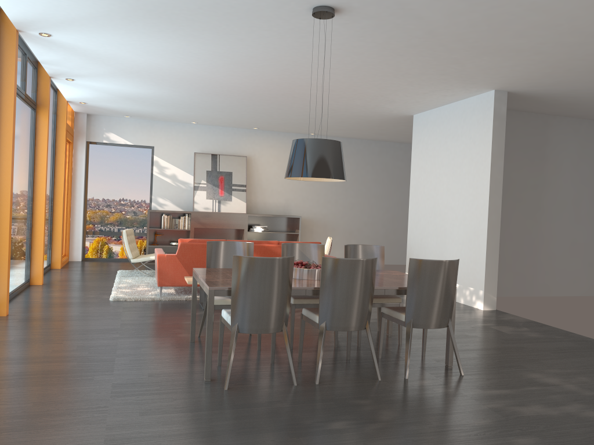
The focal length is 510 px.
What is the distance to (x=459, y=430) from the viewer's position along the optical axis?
3183mm

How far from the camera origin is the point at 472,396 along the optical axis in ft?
12.5

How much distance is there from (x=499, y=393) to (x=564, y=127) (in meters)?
6.63

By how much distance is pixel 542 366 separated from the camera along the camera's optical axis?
4666mm

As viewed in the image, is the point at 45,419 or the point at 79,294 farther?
the point at 79,294

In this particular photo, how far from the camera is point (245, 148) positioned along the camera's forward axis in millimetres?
12065

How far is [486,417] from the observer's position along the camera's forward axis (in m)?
3.42

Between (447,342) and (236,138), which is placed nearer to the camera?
(447,342)

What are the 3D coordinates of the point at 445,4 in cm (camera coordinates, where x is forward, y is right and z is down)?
(443, 128, -184)

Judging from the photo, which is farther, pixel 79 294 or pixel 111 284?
pixel 111 284

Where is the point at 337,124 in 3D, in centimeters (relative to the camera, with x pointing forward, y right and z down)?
(1082, 85, -197)

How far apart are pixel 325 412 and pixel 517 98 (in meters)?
6.23

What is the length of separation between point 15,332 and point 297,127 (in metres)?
7.69

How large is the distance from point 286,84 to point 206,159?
4571 mm

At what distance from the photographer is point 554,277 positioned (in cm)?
902

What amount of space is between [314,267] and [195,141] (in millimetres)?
7843

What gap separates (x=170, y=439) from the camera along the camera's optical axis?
2.89 metres

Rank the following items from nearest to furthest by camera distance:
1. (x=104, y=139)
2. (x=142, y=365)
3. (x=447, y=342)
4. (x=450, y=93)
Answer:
(x=142, y=365) → (x=447, y=342) → (x=450, y=93) → (x=104, y=139)

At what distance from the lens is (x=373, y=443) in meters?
2.95

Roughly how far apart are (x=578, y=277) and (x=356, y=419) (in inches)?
295

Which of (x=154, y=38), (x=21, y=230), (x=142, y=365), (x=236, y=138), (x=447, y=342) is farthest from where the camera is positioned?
(x=236, y=138)

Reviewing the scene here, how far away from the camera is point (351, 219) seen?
42.4ft

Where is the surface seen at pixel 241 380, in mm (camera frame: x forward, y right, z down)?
(3924, -423, 1240)
